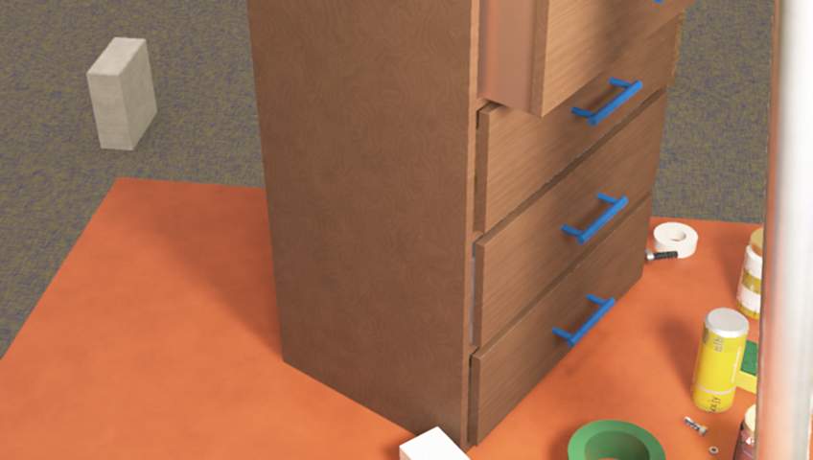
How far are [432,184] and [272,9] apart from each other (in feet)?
0.82

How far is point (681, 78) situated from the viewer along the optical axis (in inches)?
152.96

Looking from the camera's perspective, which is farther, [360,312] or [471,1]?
[360,312]

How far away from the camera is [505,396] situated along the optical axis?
1.39 m

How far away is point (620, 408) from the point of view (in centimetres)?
144.4

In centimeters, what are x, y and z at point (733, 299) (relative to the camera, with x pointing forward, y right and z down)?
(161.8, 46.6, 9.9)

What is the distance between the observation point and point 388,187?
47.95 inches

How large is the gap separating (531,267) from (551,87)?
31.0 cm

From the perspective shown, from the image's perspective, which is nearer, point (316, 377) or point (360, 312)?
point (360, 312)

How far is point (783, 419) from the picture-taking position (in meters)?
1.02

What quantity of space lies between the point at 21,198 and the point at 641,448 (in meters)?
2.46

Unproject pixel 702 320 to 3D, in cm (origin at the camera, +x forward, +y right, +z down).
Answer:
(158.1, 41.1, 12.6)

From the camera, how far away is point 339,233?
4.297 feet

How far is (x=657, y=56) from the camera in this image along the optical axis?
1.39 m

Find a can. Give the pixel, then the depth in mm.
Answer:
(719,359), 1381 mm

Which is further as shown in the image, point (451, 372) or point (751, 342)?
point (751, 342)

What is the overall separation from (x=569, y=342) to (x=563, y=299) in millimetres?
55

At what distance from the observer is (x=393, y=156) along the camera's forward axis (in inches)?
46.84
